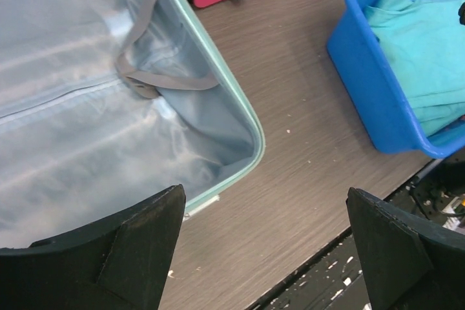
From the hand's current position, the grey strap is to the left.
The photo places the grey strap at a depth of 37.5 cm.
